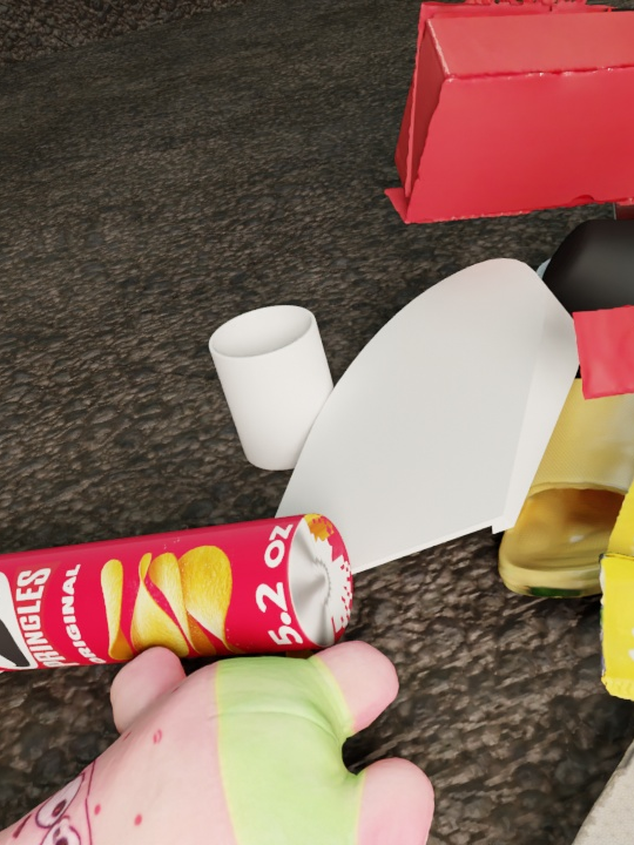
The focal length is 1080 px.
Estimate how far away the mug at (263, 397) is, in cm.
76.7
